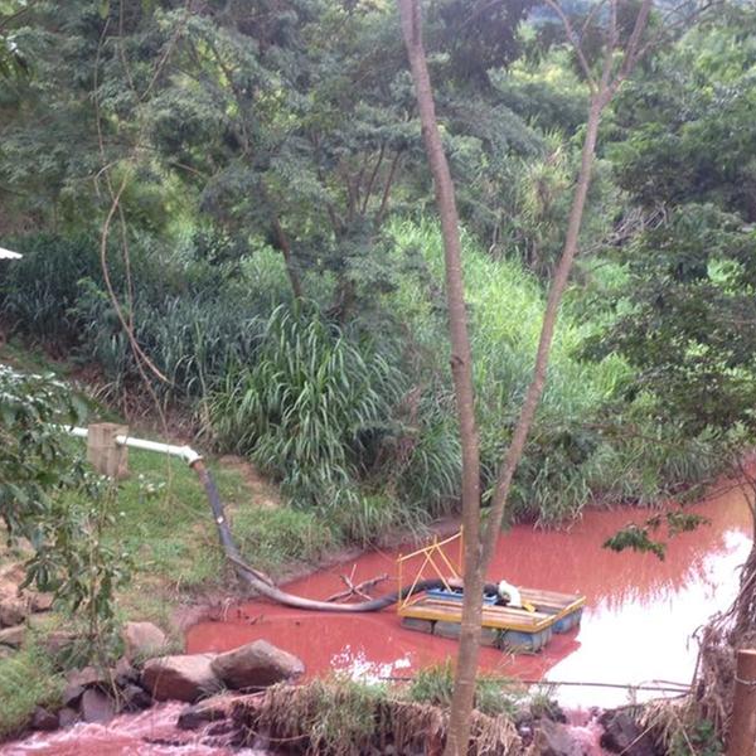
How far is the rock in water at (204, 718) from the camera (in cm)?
757.0
